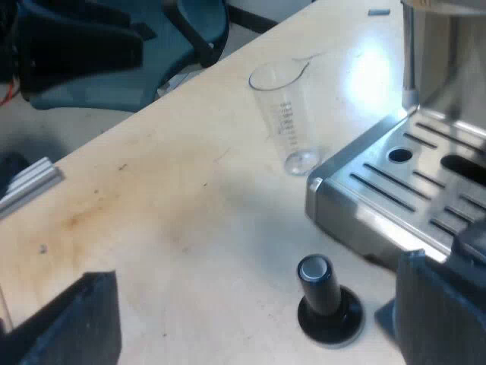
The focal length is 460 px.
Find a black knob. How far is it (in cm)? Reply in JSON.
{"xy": [329, 315], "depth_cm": 34.2}
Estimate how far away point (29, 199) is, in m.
0.595
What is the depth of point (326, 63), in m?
0.622
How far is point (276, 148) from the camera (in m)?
0.484
